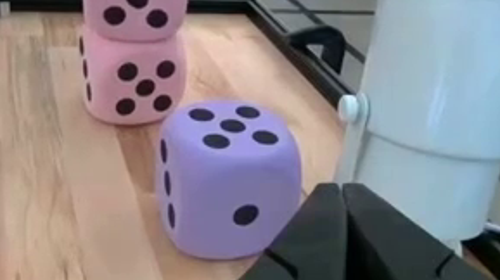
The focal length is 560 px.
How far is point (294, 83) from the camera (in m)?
0.63
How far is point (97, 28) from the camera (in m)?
0.45
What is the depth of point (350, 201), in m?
0.10
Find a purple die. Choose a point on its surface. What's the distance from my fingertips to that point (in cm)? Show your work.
Where the fingertips would meet: pixel (342, 204), depth ≈ 10.9 cm
Purple die: pixel (227, 152), depth ≈ 33.9 cm
Forward = object depth - fingertip depth = 33.9 - 10.9 = 23.0 cm
Right of the fingertips ≈ -4.7 cm
Down from the fingertips ≈ 0.8 cm
Distance = √(forward² + right² + down²) = √(23.0² + (-4.7)² + 0.8²) = 23.5 cm
